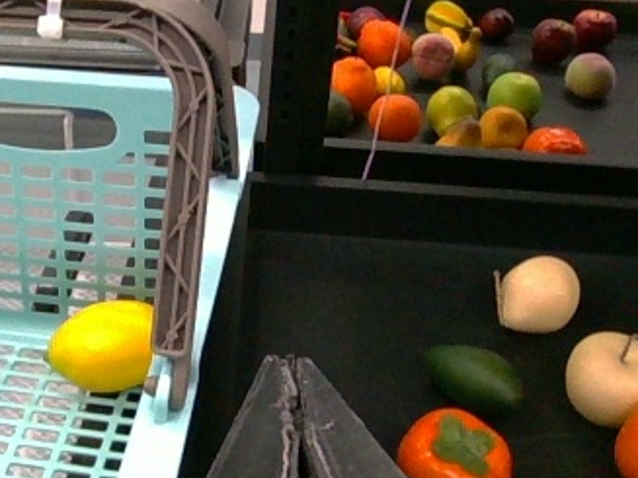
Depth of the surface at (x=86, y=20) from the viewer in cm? ~23.3cm
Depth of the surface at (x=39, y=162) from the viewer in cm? ~45.7cm
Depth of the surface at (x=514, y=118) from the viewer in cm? ~118.8cm
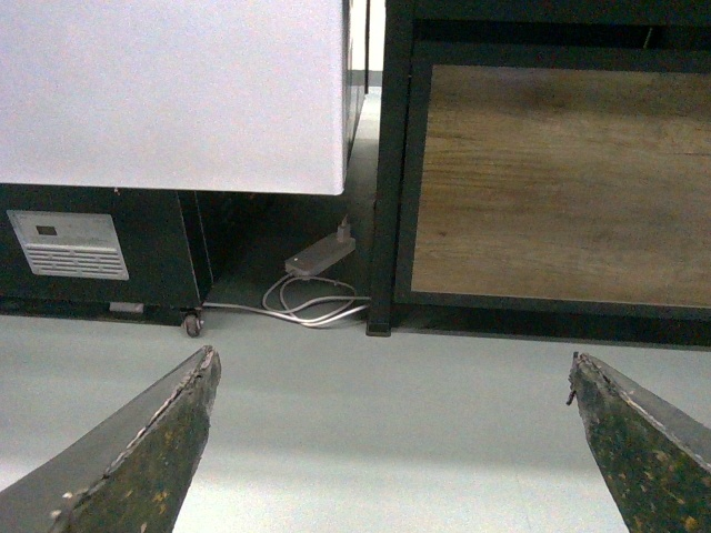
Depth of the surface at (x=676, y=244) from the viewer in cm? ~79.6cm
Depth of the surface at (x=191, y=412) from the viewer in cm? ~8.5cm
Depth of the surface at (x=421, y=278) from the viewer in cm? ~87.0cm
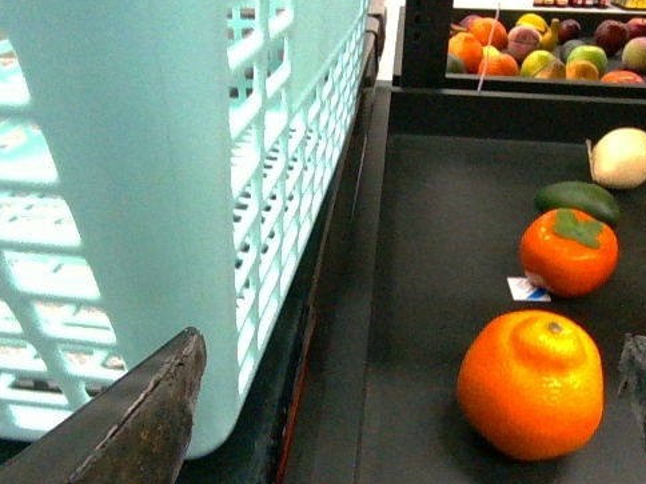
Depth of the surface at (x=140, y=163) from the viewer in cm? ~11.9cm
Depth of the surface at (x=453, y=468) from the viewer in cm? ~33.5cm
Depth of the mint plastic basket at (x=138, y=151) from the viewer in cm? ~11.7cm
